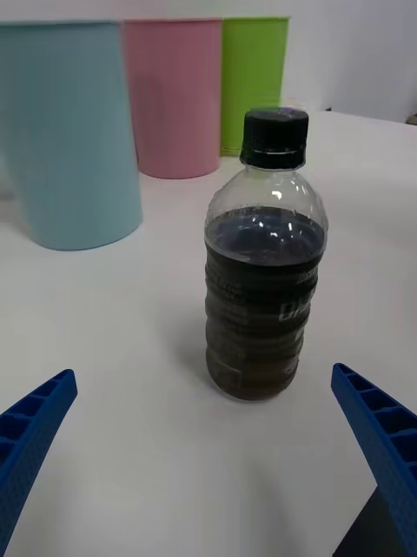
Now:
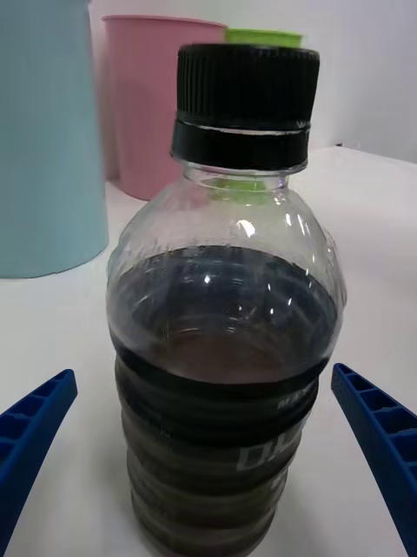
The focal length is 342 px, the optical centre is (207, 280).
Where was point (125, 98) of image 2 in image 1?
[141, 91]
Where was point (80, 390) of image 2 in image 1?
[155, 318]
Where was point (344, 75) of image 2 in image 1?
[330, 42]
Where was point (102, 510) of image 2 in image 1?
[190, 378]
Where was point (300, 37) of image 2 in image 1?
[286, 20]
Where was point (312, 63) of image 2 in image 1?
[306, 120]
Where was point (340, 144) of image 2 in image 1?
[329, 109]
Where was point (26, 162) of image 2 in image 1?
[87, 157]
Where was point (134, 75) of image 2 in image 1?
[148, 70]
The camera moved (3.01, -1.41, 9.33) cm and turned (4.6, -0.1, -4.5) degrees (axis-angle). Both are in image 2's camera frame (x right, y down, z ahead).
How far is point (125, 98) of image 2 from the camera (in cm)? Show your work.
Same point in image 1: (141, 91)
Lens distortion: small
Without the rotation = (141, 91) rotated by (-4.6, 0.1, 4.5) degrees = (158, 121)
Disparity in x = 158 − 125 = 33 px
Pixels from centre = 158 − 207 = -49 px
Depth = (focal length × move right − pixels from centre × move ahead) / disparity = (342 × 3.01 − (-49) × 9.33) / 33 = (1029.42 − (-457.17)) / 33 = 1486.59 / 33 = 45.0 cm
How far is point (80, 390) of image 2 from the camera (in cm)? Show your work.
Same point in image 1: (155, 318)
Lens distortion: small
Without the rotation = (155, 318) rotated by (-4.6, 0.1, 4.5) degrees = (151, 342)
Disparity in x = 151 − 80 = 71 px
Pixels from centre = 151 − 207 = -56 px
Depth = (focal length × move right − pixels from centre × move ahead) / disparity = (342 × 3.01 − (-56) × 9.33) / 71 = (1029.42 − (-522.48)) / 71 = 1551.9 / 71 = 21.9 cm
